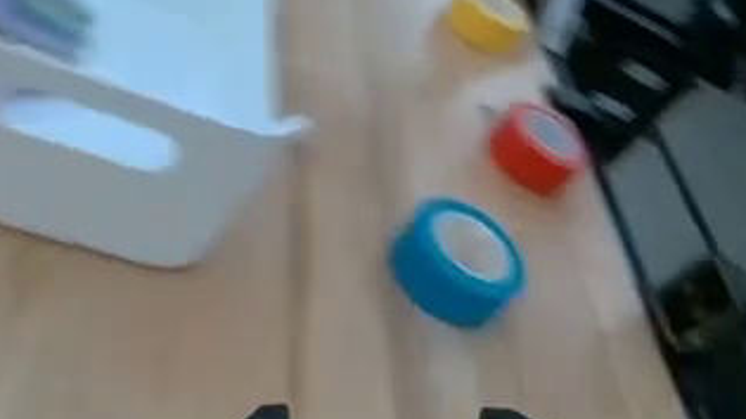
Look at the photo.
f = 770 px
Question: To grasp the red roll near <534, 136>, what opening width is needed?
Answer: My estimate is 2.3 inches.

Question: How wide is the blue roll near <455, 256> from the gripper's point of view?
Answer: The blue roll near <455, 256>: about 2.3 inches.

Question: How far is the blue roll near <455, 256> from where the picture was taken?
Answer: Its depth is about 14.3 inches.

